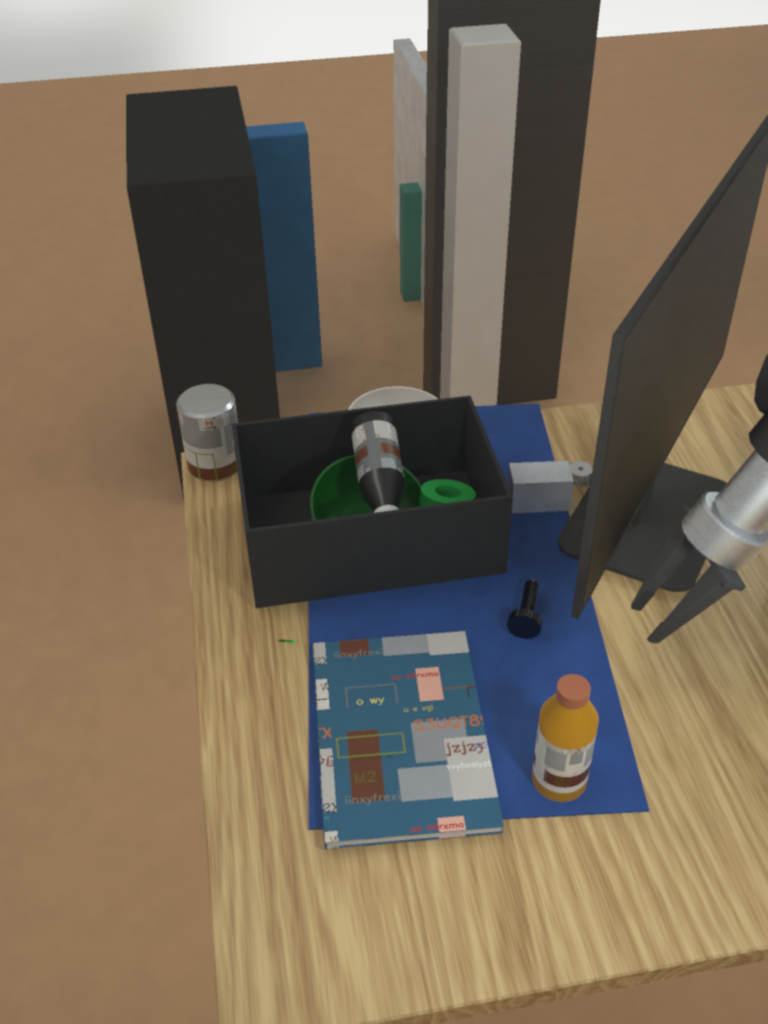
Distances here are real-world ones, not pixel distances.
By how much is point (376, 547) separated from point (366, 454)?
116 mm

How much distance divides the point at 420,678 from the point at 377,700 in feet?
0.18

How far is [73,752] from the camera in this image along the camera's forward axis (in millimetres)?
2216

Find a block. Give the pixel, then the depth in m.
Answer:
(540,486), 1.338 m

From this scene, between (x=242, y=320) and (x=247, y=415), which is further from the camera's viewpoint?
(x=247, y=415)

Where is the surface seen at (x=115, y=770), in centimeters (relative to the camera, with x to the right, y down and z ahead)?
(-54.4, 52.4, 218.1)

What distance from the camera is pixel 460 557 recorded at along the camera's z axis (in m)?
1.25

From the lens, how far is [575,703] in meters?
0.97

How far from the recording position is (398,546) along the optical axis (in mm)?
1224

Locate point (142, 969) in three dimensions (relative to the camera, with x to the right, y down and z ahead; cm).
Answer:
(-42.0, 79.6, 187.2)

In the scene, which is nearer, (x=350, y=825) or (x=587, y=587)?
(x=350, y=825)

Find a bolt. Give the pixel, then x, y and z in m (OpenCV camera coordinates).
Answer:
(526, 614), at (0.157, 0.113, 1.183)

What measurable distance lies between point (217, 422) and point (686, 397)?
22.78 inches

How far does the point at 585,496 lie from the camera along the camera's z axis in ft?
4.50

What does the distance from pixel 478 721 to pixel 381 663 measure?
12.7 centimetres

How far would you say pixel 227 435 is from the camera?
1.38 metres

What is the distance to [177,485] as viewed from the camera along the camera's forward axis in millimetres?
2851

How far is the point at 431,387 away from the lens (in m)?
3.01

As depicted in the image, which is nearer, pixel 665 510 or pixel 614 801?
pixel 614 801
